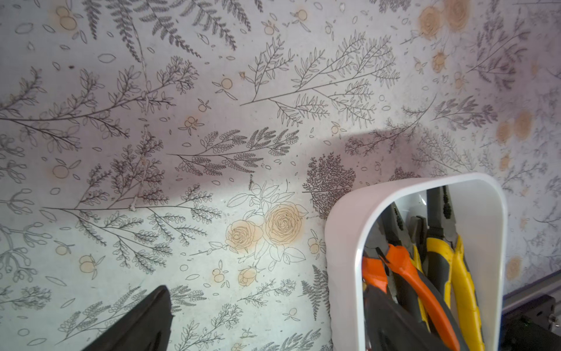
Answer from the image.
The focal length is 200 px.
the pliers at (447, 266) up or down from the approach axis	Down
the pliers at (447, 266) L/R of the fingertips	Right
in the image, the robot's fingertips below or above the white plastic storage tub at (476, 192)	Below
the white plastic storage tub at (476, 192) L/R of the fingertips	Right
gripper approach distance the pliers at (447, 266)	6.6 cm
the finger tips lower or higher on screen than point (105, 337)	Higher
